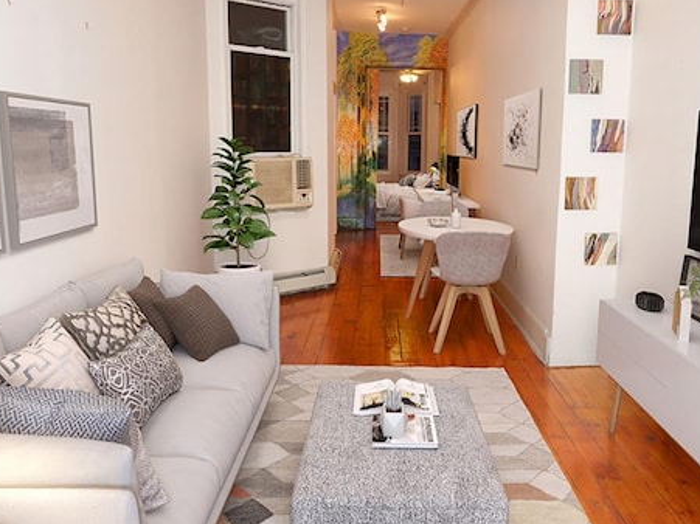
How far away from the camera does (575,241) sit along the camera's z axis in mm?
4049

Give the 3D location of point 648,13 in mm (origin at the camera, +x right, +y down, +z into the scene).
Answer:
(1654, -1384, 3617)

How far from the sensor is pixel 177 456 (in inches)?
86.7

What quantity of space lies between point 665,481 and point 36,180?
2.84 metres

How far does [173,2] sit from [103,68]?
1.41 metres

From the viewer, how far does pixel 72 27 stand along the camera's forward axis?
301 centimetres

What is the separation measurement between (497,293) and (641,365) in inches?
126

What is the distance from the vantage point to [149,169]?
13.4 ft

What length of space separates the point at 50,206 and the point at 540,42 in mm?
3271

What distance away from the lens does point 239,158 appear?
5.08 meters

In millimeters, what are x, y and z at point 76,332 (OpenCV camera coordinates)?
(-952, 247, 2429)

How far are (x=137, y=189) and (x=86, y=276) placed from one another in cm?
84

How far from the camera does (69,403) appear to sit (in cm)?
178

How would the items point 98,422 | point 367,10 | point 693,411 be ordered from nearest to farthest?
point 98,422 → point 693,411 → point 367,10

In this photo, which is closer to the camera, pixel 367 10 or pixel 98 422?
pixel 98 422

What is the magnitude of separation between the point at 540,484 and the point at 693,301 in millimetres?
1083

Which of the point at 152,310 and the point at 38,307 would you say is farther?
the point at 152,310

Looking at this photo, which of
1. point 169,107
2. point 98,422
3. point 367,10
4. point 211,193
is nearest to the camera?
point 98,422

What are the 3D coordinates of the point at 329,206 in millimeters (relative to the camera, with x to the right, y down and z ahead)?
(-192, -542, 6628)

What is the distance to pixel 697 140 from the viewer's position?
294 cm

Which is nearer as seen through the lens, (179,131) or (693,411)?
(693,411)

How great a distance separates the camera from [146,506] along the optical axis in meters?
1.84

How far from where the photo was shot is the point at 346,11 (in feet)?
27.9
